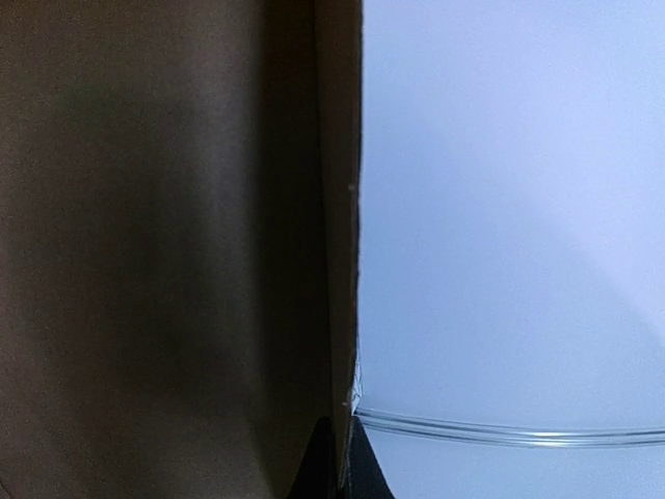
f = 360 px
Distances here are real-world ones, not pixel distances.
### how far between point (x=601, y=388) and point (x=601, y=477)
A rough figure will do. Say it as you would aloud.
One hundred ninety-three millimetres

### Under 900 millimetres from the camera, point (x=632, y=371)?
Yep

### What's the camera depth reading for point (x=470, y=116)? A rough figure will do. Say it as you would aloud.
Four hundred forty-nine millimetres

